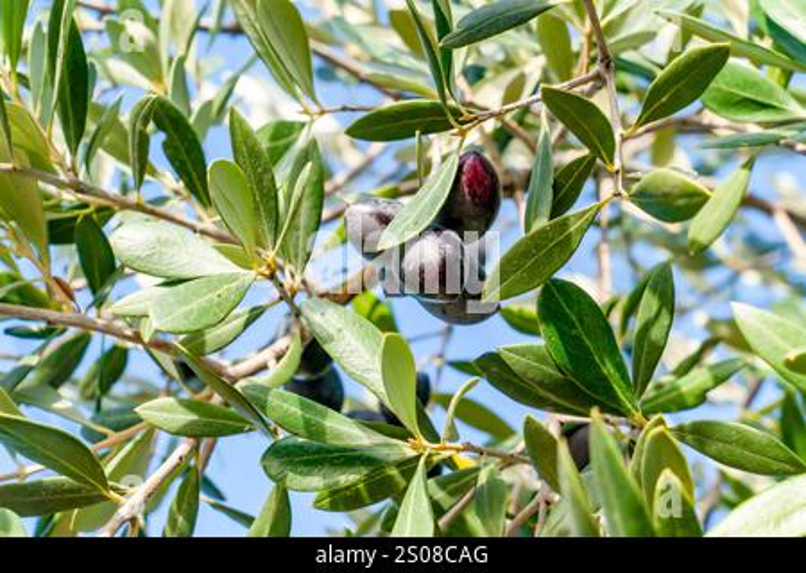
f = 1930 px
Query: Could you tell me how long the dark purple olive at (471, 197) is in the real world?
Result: Best guess, 2.4 cm.
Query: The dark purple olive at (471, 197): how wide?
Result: Looks like 1.4 cm.
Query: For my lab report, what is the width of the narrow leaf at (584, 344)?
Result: The narrow leaf at (584, 344): about 1.6 cm.
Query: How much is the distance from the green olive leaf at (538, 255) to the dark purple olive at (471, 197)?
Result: About 6.1 cm apart.
